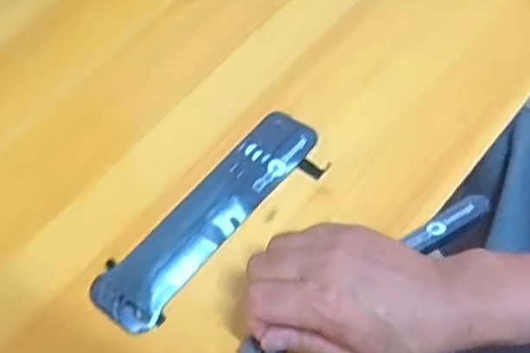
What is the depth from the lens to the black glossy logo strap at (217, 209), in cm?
44.6
